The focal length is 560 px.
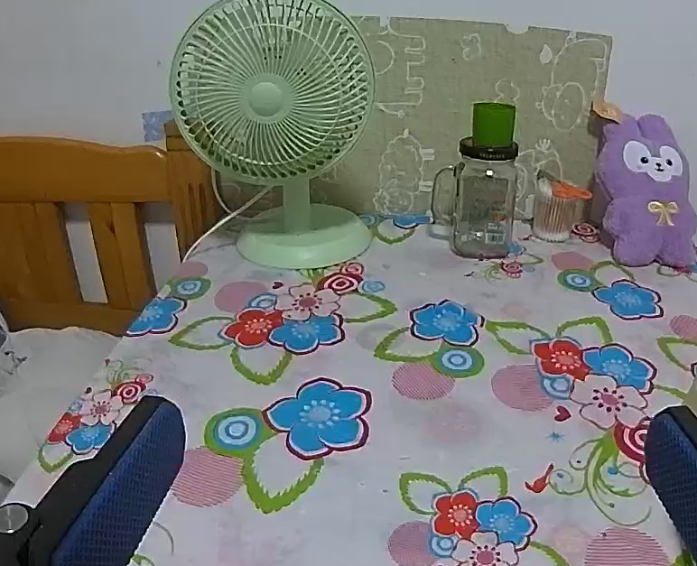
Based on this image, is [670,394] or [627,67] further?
[627,67]

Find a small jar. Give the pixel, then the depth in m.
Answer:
(555, 213), 0.692 m

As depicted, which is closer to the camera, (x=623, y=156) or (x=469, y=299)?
(x=469, y=299)

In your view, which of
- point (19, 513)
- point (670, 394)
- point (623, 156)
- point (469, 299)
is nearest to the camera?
point (19, 513)

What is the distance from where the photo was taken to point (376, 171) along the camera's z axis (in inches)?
30.67

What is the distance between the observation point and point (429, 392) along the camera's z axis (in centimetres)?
44.9

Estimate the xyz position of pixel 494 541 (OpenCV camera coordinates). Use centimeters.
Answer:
(8.7, 16.3, 31.4)

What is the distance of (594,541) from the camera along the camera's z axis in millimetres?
302

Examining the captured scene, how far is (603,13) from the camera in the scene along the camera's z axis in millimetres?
632

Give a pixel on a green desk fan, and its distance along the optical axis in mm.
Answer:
(275, 127), 535 mm

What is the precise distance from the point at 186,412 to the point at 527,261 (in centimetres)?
44.1

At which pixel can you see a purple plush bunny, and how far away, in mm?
(645, 190), 624 mm

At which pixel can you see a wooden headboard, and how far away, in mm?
(18, 218), 841 mm

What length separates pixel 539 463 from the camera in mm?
369

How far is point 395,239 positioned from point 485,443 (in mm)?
378

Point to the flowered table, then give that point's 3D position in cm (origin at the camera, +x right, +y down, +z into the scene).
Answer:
[406,425], at (4.3, 11.0, 41.6)

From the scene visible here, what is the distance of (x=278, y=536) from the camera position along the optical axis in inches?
12.82

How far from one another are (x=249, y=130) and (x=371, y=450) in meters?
0.331

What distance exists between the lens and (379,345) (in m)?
0.513

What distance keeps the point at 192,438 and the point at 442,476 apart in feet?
0.615

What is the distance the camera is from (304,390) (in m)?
0.457

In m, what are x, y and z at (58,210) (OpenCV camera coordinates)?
(-0.491, -0.111, 0.840)
